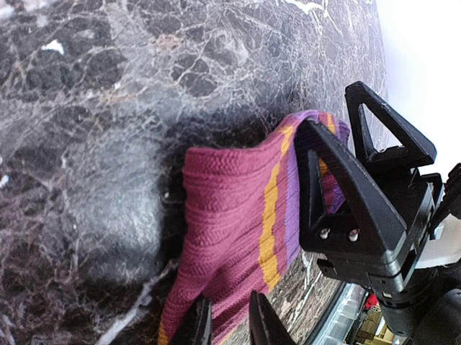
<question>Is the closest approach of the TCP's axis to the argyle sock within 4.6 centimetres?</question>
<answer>yep</answer>
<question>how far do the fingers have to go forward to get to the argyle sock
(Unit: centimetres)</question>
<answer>1.7</answer>
